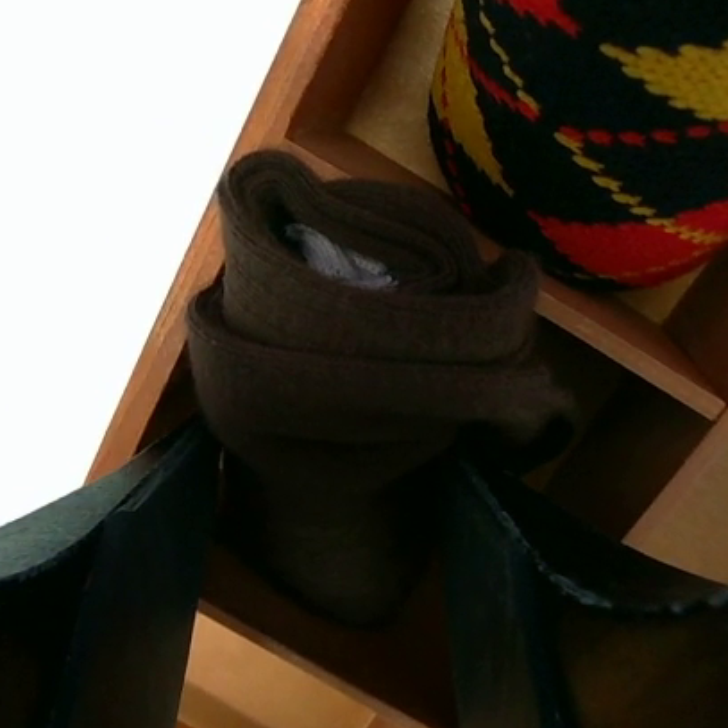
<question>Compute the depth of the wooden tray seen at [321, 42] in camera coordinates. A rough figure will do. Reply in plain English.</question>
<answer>Roughly 11 cm from the viewpoint.</answer>
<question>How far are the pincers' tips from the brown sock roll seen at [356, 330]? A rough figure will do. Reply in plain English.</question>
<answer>About 6 cm straight-line.</answer>
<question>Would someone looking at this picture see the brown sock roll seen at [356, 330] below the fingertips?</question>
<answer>No.</answer>
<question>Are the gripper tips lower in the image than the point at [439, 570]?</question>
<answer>No.</answer>
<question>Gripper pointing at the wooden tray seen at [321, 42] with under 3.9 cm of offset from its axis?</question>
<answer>No.</answer>
